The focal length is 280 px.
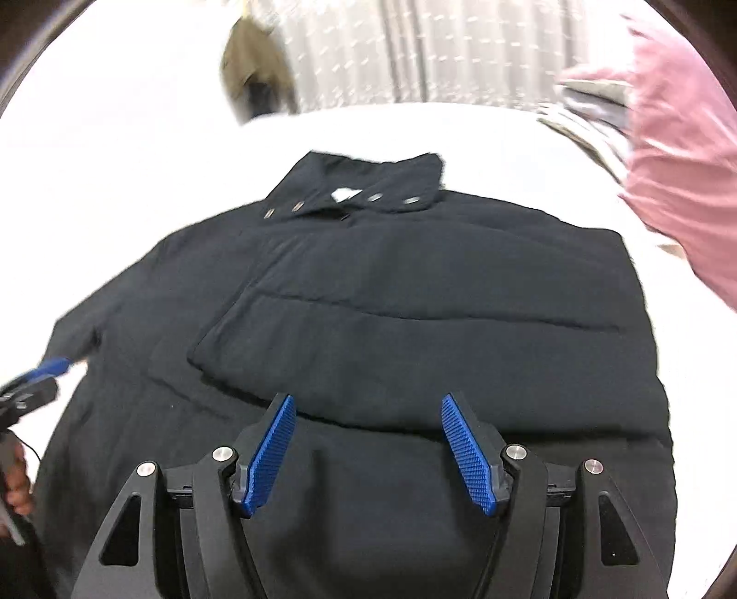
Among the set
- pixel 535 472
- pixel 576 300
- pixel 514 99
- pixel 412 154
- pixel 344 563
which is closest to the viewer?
pixel 535 472

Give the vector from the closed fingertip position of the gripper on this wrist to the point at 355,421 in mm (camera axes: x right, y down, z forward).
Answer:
(-10, 16, 13)

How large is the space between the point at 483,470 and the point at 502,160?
1.651ft

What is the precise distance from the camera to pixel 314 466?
132 mm

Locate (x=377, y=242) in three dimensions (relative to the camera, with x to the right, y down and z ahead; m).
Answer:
(0.005, -0.063, 0.214)

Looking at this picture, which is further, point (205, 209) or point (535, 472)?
point (205, 209)

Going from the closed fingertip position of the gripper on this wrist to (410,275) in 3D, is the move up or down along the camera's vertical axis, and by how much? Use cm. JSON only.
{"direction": "up", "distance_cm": 6.9}

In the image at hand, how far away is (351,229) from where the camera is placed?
236 millimetres

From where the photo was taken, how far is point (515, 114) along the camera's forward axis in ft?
2.20

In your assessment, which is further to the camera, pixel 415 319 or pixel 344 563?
pixel 415 319

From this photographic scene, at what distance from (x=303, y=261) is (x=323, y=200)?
117 mm

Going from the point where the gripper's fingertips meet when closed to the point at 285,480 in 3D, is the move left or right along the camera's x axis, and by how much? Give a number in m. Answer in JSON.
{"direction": "left", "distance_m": 0.047}

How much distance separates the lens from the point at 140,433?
0.487 feet

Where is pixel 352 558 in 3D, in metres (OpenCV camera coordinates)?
(-0.009, 0.111, 0.098)

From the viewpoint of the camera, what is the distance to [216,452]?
7.0 centimetres

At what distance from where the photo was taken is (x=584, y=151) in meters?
0.44

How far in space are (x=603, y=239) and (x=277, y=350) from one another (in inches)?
11.72

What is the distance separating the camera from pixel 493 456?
0.07m

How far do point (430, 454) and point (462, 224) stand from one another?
0.595 feet

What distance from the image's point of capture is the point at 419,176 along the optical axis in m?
0.30

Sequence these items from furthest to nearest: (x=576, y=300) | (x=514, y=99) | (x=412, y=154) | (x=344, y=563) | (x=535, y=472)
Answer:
(x=514, y=99), (x=412, y=154), (x=576, y=300), (x=344, y=563), (x=535, y=472)

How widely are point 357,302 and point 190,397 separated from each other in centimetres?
13.9

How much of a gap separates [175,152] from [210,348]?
1.87 m

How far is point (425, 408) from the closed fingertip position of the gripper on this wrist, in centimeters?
2.7

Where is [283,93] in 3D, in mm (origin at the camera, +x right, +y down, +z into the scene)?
(-676, -1760, 1560)

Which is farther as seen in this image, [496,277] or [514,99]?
[514,99]

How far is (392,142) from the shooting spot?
1.665 ft
